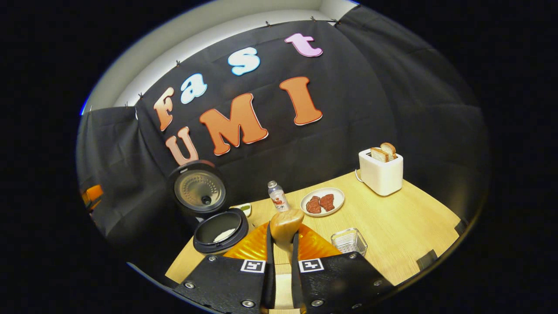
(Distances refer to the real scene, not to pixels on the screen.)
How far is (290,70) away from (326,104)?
304 mm

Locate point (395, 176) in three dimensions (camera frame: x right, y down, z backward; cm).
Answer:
(43.4, 6.9, -38.9)

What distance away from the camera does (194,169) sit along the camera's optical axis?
1.328 ft

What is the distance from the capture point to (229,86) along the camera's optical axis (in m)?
0.671

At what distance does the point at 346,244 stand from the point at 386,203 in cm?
25.6

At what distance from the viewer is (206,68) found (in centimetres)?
62.4

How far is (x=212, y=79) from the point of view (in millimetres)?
654

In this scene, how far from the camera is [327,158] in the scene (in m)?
0.783

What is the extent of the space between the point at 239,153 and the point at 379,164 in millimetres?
717

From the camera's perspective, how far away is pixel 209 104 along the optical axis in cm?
70.5

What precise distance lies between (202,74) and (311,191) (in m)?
1.094

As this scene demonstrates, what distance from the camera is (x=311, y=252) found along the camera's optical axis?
78 millimetres

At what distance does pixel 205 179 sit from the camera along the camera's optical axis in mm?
451

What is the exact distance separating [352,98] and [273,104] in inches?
18.15

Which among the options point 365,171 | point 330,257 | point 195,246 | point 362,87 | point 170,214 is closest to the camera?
point 330,257

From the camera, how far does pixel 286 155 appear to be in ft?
2.597

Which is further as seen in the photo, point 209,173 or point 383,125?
point 383,125

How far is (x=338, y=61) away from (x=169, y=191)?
1126 mm

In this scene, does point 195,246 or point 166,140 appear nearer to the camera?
point 195,246

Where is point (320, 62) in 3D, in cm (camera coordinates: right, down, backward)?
(23.7, -65.1, -59.8)

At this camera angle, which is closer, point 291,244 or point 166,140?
point 291,244

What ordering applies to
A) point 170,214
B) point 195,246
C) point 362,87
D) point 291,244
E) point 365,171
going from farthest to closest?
point 170,214 > point 362,87 > point 365,171 > point 195,246 > point 291,244

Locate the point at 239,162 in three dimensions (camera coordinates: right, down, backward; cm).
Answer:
(-24.5, 1.2, -81.5)
